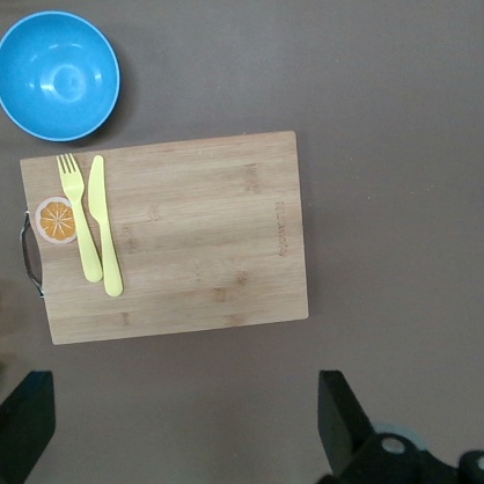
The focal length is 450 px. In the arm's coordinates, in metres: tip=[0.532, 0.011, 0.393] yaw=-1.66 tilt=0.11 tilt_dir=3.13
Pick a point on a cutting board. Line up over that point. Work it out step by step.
Cutting board: at (205, 212)
Where the gripper would land: (204, 198)
Offset right in the picture ≈ 0.001 m
Offset up in the picture ≈ -0.016 m
Picture right, in the arm's axes = (cos(yaw), sin(yaw)) = (cos(-1.66), sin(-1.66)) = (-0.089, -0.996)
Picture up, in the arm's axes = (-sin(yaw), cos(yaw)) = (0.996, -0.089)
Move = offset right × picture right + offset up × picture up = 0.001 × (-0.089, -0.996) + (-0.016) × (0.996, -0.089) = (-0.016, 0.000) m
New position = tip + move = (0.532, 0.011) + (-0.016, 0.000) = (0.516, 0.011) m
Distance to move = √((-0.016)² + 0.000²) = 0.016 m
Already lined up (within 0.02 m)? 0.016 < 0.02, so yes
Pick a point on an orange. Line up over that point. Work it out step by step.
Orange: at (56, 224)
Where the gripper would land: (204, 198)
Offset right in the picture ≈ -0.178 m
Offset up in the picture ≈ -0.025 m
Picture right, in the arm's axes = (cos(yaw), sin(yaw)) = (cos(-1.66), sin(-1.66)) = (-0.089, -0.996)
Picture up, in the arm's axes = (-sin(yaw), cos(yaw)) = (0.996, -0.089)
Move = offset right × picture right + offset up × picture up = -0.178 × (-0.089, -0.996) + (-0.025) × (0.996, -0.089) = (-0.009, 0.180) m
New position = tip + move = (0.532, 0.011) + (-0.009, 0.180) = (0.523, 0.191) m
Distance to move = √((-0.009)² + 0.180²) = 0.180 m
Already lined up (within 0.02 m)? 0.180 ≥ 0.02, so no
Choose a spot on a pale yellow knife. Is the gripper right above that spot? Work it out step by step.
Pale yellow knife: at (97, 189)
Where the gripper would land: (204, 198)
Offset right in the picture ≈ -0.126 m
Offset up in the picture ≈ 0.016 m
Picture right, in the arm's axes = (cos(yaw), sin(yaw)) = (cos(-1.66), sin(-1.66)) = (-0.089, -0.996)
Picture up, in the arm's axes = (-sin(yaw), cos(yaw)) = (0.996, -0.089)
Move = offset right × picture right + offset up × picture up = -0.126 × (-0.089, -0.996) + 0.016 × (0.996, -0.089) = (0.027, 0.124) m
New position = tip + move = (0.532, 0.011) + (0.027, 0.124) = (0.559, 0.135) m
Distance to move = √(0.027² + 0.124²) = 0.127 m
Lined up (within 0.02 m)? 0.127 ≥ 0.02, so no
